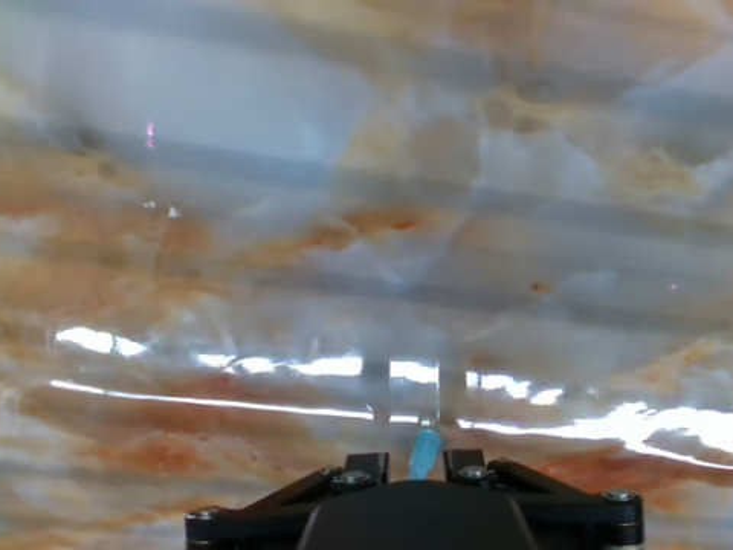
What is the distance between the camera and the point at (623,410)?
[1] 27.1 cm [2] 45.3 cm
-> [1] 27.1 cm
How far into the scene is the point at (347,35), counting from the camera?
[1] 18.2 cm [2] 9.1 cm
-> [1] 18.2 cm
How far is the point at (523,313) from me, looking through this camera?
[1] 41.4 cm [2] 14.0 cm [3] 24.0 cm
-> [3] 24.0 cm
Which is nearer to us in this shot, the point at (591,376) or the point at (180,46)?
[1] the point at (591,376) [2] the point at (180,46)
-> [2] the point at (180,46)
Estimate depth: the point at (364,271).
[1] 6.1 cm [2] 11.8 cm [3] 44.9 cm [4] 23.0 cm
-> [4] 23.0 cm
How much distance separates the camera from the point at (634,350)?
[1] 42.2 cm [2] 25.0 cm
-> [2] 25.0 cm
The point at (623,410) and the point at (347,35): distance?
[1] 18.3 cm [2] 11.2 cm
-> [1] 18.3 cm
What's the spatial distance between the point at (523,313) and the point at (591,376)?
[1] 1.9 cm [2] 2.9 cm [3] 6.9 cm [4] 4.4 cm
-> [4] 4.4 cm
